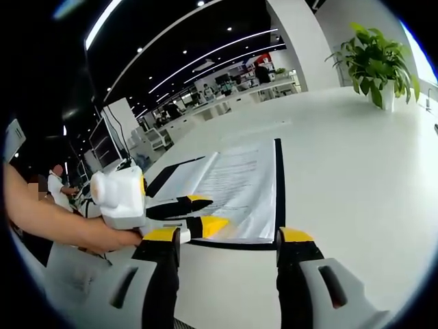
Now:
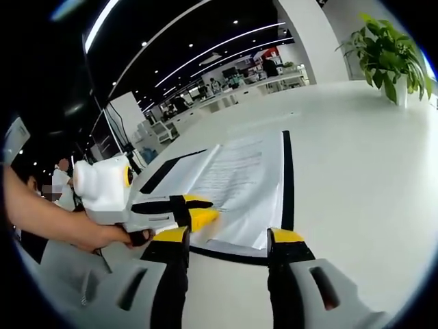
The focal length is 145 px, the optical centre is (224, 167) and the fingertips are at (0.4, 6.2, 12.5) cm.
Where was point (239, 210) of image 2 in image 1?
[242, 208]
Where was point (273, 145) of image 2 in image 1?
[267, 152]
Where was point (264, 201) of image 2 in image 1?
[263, 202]
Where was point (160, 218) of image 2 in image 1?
[174, 225]
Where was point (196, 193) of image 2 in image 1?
[200, 195]
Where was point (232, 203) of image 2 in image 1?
[234, 202]
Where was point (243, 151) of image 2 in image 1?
[240, 158]
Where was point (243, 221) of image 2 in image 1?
[249, 219]
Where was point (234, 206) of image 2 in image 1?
[236, 205]
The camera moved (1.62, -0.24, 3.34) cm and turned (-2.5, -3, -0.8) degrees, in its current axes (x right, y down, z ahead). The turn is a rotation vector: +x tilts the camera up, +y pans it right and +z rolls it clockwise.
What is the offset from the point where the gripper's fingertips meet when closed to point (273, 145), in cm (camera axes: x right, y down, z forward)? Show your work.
In image 1: (267, 152)
Lens distortion: small
Corrected for the turn = (267, 152) rotated by (2.5, 3, 0.8) degrees = (276, 146)
Parallax in x = 276 - 273 = 3 px, too small to triangulate
Depth ~ 30.6 cm
Right of the camera ~ 10.8 cm
Down from the camera ~ -4.9 cm
From the fingertips = (right, down, depth) - fingertips = (10.8, -4.9, 30.6) - (0.4, 6.2, 12.5) = (10.4, -11.1, 18.1) cm
Between the fingers? no
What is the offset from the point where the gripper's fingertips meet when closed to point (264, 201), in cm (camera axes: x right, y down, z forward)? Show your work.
In image 1: (263, 202)
Lens distortion: small
Corrected for the turn = (263, 202) rotated by (2.5, 3, 0.8) degrees = (270, 196)
Parallax in x = 270 - 264 = 6 px, too small to triangulate
Depth ~ 18.2 cm
Right of the camera ~ 5.2 cm
Down from the camera ~ 4.5 cm
From the fingertips = (right, down, depth) - fingertips = (5.2, 4.5, 18.2) - (0.4, 6.2, 12.5) = (4.8, -1.7, 5.7) cm
Between the fingers? no
